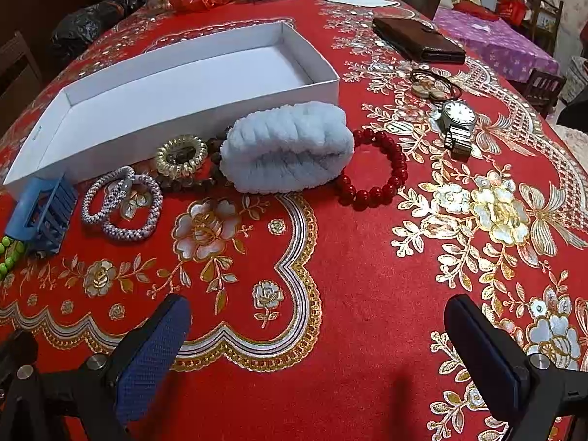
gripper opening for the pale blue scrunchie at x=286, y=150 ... 5.4 cm
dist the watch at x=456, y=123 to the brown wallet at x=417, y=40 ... 19.8 cm
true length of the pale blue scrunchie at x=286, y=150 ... 7.8 cm
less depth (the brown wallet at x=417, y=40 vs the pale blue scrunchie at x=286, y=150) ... The pale blue scrunchie
